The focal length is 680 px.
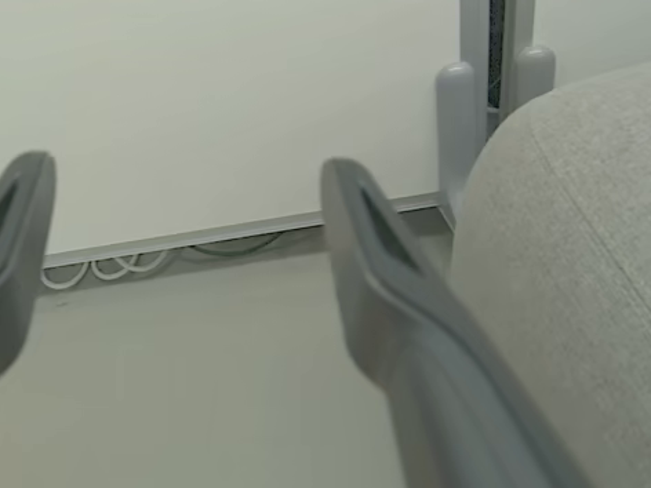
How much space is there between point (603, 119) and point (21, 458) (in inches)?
23.80

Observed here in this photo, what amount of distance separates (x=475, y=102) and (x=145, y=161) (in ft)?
1.187

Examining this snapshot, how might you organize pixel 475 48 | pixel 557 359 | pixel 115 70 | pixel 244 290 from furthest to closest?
pixel 244 290, pixel 475 48, pixel 115 70, pixel 557 359

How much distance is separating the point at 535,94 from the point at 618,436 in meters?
0.506

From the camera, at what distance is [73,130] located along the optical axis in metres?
0.684

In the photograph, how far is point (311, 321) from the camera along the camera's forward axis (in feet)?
2.596

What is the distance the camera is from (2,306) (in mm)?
77

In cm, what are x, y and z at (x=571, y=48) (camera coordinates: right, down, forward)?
(25.2, -20.4, 73.1)

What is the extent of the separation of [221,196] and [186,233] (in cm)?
6.8

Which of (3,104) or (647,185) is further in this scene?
(3,104)

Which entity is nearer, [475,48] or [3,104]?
[3,104]

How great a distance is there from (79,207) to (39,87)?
15.9 cm

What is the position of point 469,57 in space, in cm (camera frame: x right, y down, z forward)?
(14.7, -19.4, 71.3)

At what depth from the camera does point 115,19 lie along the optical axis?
2.014 ft

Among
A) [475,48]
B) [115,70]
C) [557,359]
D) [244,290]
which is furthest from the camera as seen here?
[244,290]

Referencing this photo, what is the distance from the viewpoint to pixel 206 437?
0.681 m

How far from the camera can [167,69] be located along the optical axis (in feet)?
2.162

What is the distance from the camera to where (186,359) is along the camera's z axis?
759mm

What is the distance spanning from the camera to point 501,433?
0.071 m

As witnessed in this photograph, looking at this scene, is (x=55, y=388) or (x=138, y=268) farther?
(x=138, y=268)

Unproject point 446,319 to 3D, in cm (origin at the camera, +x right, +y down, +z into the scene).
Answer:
(1.3, 0.8, 8.1)

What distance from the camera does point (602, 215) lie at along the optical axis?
0.367 meters

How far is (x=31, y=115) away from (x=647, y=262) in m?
0.576
